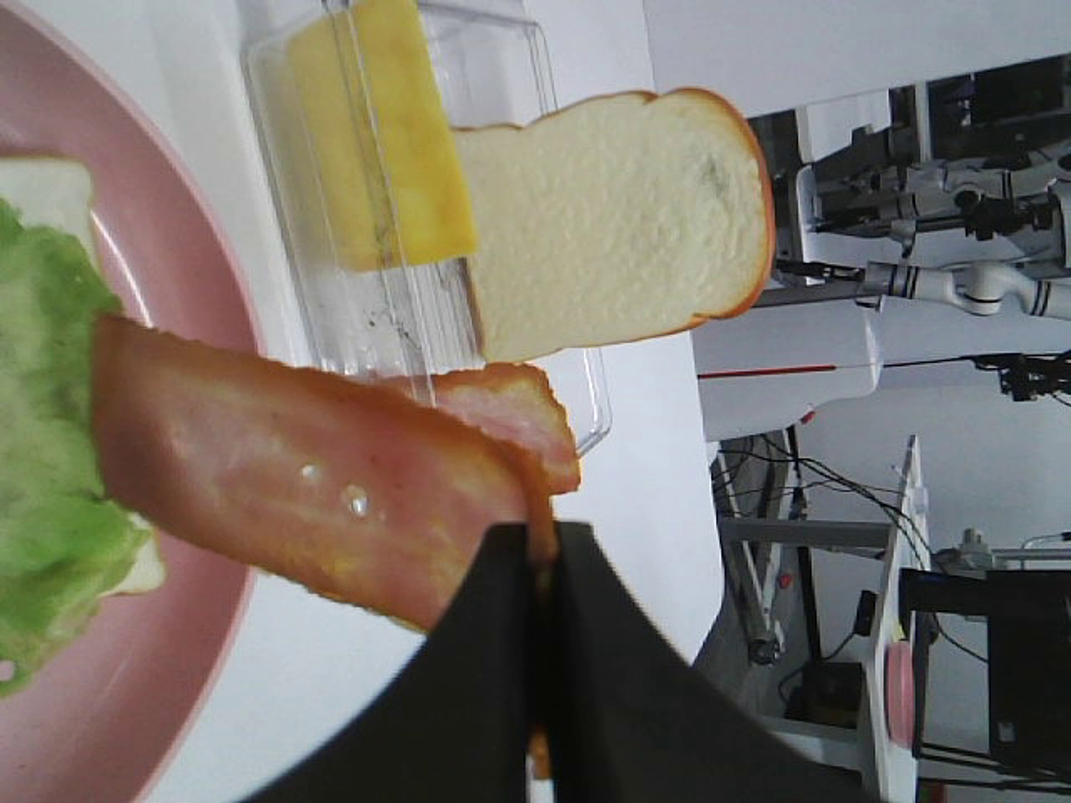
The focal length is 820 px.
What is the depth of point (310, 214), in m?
0.279
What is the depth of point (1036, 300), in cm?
132.2
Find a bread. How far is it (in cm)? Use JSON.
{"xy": [623, 209], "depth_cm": 33.8}
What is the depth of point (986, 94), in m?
3.051
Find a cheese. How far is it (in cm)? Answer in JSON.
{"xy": [429, 226], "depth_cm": 25.3}
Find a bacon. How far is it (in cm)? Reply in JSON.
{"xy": [318, 477], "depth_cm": 16.4}
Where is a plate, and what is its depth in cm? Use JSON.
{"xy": [87, 735], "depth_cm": 19.9}
